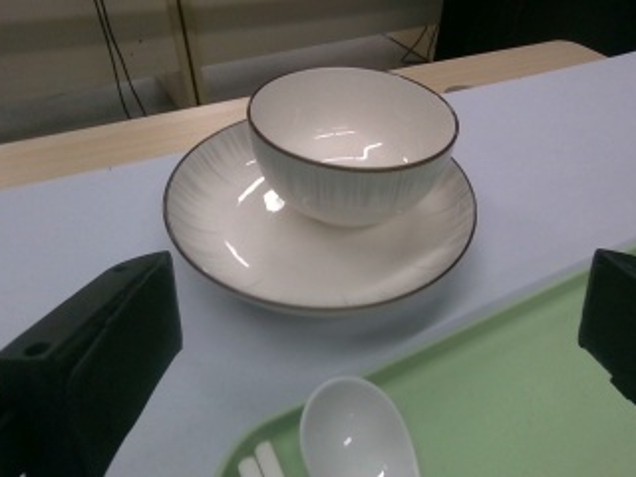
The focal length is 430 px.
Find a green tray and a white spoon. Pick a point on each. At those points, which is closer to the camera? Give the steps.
Green tray: at (529, 388), depth ≈ 20.0 cm
White spoon: at (358, 438), depth ≈ 16.9 cm
Comparison: 16.9 < 20.0
Answer: white spoon
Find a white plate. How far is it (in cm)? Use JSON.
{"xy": [243, 243], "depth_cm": 25.5}
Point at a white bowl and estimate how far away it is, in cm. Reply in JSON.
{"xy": [352, 140], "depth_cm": 28.5}
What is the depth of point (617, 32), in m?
0.89
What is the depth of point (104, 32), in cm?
115.2
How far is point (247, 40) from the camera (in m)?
1.39
